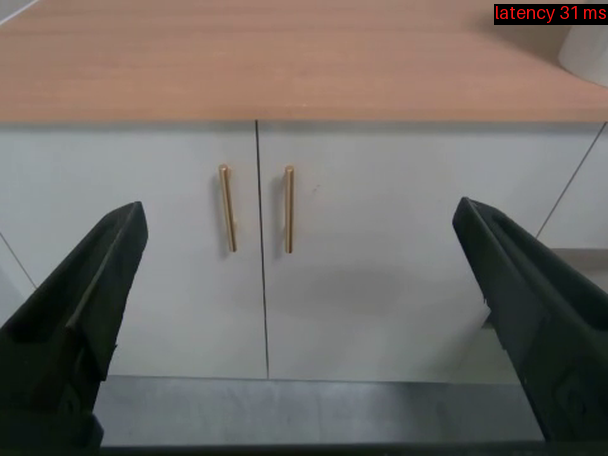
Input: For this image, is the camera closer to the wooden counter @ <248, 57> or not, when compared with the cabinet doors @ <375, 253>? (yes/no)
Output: yes
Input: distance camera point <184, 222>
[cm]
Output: approximately 53.1 cm
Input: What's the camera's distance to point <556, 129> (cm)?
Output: approximately 45.5 cm
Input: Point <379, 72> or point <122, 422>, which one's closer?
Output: point <379, 72>
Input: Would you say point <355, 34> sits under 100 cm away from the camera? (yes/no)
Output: yes
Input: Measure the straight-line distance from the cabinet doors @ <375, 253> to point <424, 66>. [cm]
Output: approximately 24.5 cm
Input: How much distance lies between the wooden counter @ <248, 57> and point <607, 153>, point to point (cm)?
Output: approximately 42.0 cm
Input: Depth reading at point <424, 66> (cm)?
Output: approximately 50.5 cm
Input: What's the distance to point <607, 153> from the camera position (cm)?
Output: approximately 48.3 cm
